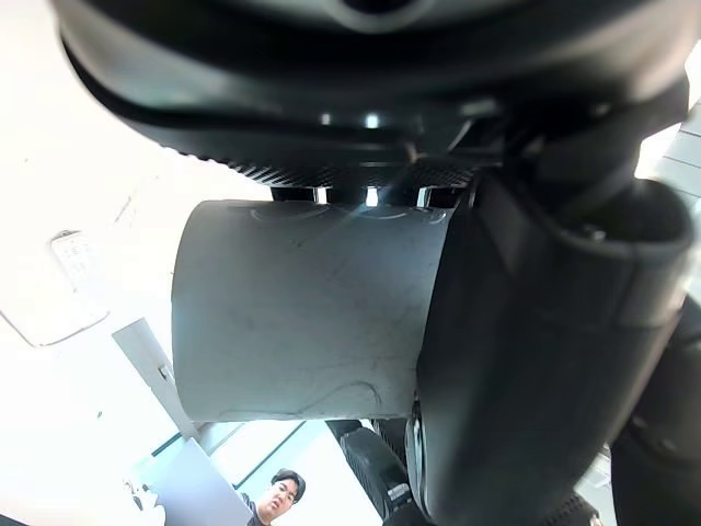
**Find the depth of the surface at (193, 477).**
1045 millimetres

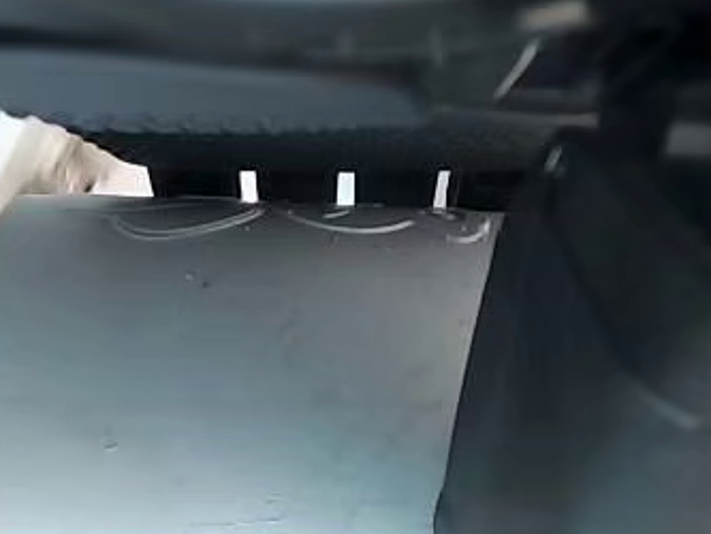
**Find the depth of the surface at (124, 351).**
75 millimetres

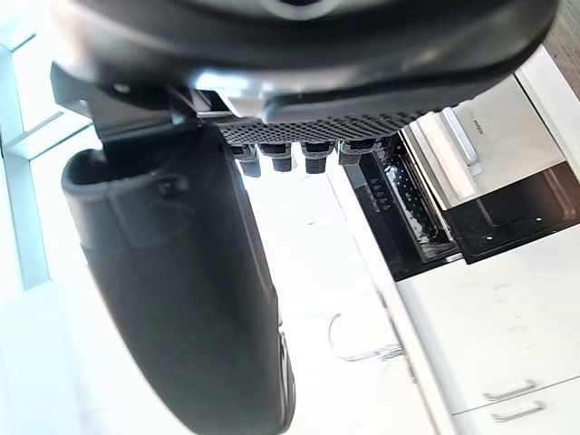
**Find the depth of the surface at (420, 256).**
870 millimetres

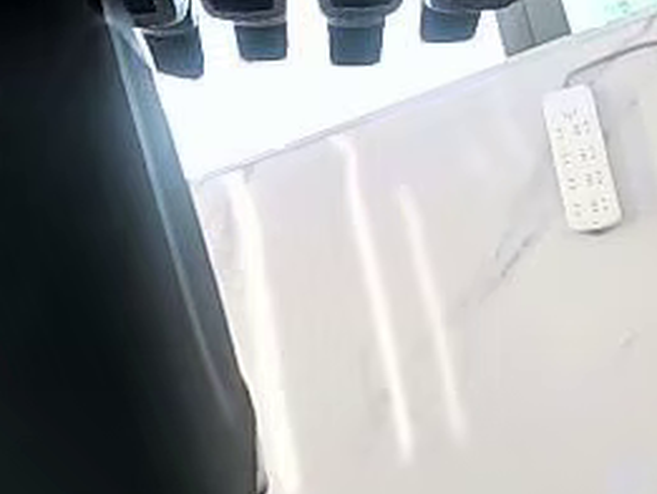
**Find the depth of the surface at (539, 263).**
1153 millimetres

